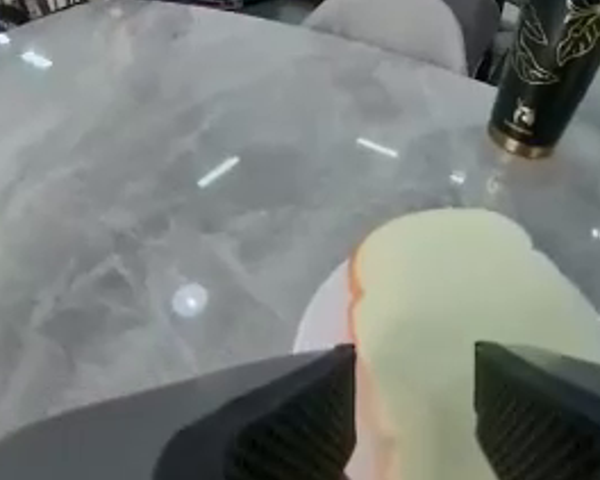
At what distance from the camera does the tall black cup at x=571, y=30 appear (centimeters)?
14.2
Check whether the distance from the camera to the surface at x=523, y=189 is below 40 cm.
yes
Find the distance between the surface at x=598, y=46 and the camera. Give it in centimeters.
14.2
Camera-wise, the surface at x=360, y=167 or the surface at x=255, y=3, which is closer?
surface at x=360, y=167
